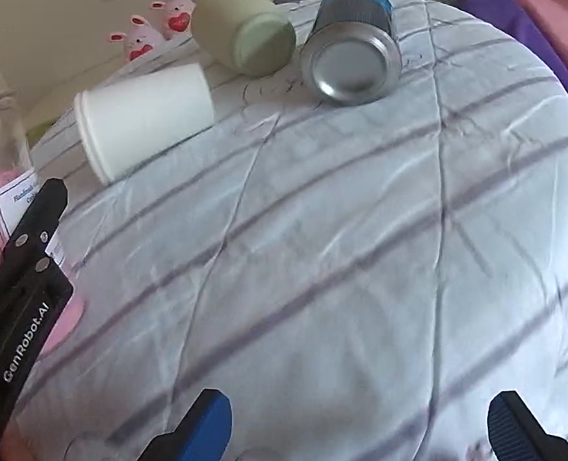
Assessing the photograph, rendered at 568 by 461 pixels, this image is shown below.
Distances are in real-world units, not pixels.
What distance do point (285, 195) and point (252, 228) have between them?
0.085 ft

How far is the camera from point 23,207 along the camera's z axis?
0.166 metres

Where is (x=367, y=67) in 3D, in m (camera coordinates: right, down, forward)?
(0.048, -0.105, 0.238)

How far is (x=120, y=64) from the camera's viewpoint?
141.7cm

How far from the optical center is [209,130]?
293 millimetres

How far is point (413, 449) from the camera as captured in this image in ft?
0.412

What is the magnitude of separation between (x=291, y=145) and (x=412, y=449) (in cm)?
18.3

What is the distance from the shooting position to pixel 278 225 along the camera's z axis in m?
0.200

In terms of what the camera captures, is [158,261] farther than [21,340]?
Yes

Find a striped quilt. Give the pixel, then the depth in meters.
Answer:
(340, 250), 0.178 meters

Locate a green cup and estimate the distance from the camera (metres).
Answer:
(245, 32), 0.301 metres

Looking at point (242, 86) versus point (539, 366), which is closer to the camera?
point (539, 366)

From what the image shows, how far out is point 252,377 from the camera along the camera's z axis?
0.493 ft

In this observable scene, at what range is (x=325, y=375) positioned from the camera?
0.466 feet

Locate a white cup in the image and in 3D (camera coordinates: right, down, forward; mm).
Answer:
[144,120], at (-96, -76, 257)

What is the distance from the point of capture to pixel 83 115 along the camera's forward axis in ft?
0.784

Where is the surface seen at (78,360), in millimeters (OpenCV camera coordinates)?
(-111, 62, 186)

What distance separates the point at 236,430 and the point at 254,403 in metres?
0.013

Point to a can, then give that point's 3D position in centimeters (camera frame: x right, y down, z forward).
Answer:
[353, 48], at (3.8, -11.4, 23.0)

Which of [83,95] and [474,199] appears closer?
[474,199]

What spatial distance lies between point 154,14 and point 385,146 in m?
0.951
